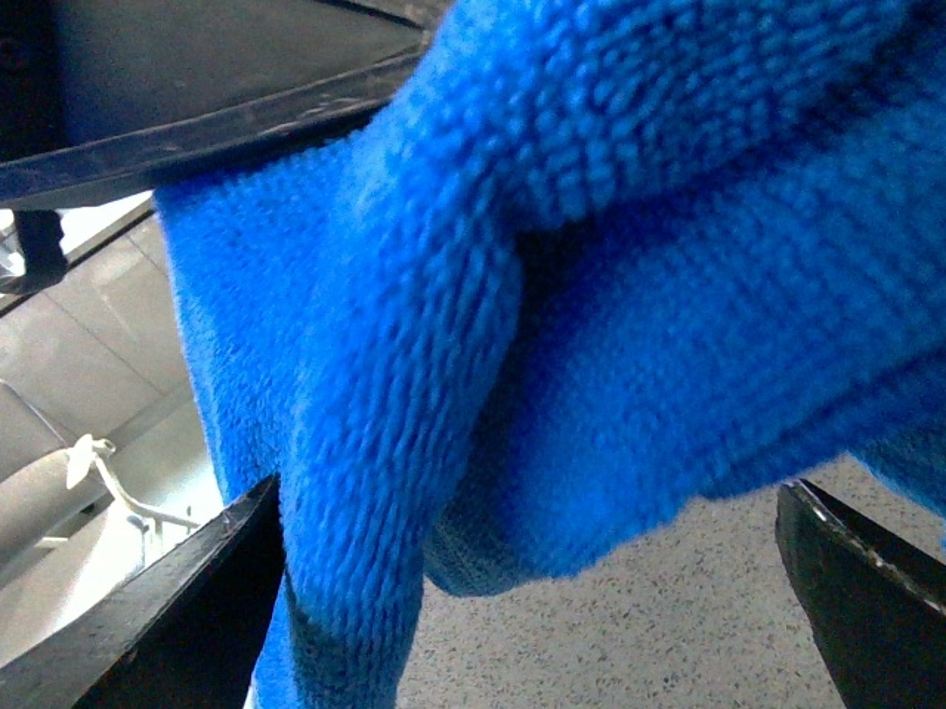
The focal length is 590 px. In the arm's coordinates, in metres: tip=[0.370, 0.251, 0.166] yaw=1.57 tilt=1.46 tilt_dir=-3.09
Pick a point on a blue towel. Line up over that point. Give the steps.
Blue towel: pixel (618, 273)
Spot straight below the gripper: below the image
Offset right in the image ≈ 0.029 m
Offset up in the image ≈ -0.011 m, after correcting for the viewing angle (in raw pixels, the point is above the landing spot)
Image right, in the arm's axes = (cos(yaw), sin(yaw)) = (cos(1.57), sin(1.57)) = (0.001, 1.000)
Image up, in the arm's axes = (-sin(yaw), cos(yaw)) = (-1.000, 0.001)
Move = offset right × image right + offset up × image up = 0.029 × (0.001, 1.000) + (-0.011) × (-1.000, 0.001) = (0.011, 0.029) m
Target = tip + move = (0.370, 0.251) + (0.011, 0.029) = (0.381, 0.280) m
Distance to move = √(0.011² + 0.029²) = 0.031 m
Already lined up (within 0.02 m)? 0.031 ≥ 0.02, so no
